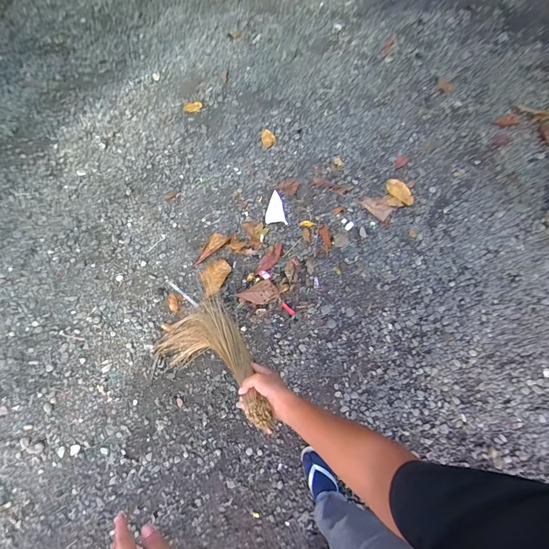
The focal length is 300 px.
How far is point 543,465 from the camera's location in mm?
1127

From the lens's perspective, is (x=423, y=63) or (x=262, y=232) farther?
(x=423, y=63)

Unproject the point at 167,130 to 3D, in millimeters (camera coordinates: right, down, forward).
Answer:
(-591, -792, 1660)

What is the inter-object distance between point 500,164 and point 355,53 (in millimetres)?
1154

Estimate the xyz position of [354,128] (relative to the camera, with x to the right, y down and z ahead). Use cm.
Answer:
(45.7, -83.3, 172.1)

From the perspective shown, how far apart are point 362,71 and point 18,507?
2.687 metres

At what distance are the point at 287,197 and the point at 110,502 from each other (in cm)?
139.6

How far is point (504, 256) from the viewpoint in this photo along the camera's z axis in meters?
1.478

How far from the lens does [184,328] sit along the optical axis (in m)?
1.235

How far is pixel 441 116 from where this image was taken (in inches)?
71.22

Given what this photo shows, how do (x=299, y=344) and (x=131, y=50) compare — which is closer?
(x=299, y=344)

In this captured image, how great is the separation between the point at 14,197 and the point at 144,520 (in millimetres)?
1540

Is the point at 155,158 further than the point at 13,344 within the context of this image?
Yes

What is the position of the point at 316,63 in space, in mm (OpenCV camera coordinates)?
(272, -1365, 1955)

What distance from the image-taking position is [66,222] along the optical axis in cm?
143.7

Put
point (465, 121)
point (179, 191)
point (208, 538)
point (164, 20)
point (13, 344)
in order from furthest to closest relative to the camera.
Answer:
point (164, 20)
point (465, 121)
point (179, 191)
point (13, 344)
point (208, 538)

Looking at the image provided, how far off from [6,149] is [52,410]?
4.576 feet

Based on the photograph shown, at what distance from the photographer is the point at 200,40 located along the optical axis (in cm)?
196.2

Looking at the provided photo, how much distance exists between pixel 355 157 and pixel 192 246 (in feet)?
3.240

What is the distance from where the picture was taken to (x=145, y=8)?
2.102m

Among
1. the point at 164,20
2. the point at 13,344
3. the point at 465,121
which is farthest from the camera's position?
the point at 164,20

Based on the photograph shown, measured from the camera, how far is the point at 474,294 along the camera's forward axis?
1.368 m

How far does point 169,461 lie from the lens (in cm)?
106.9
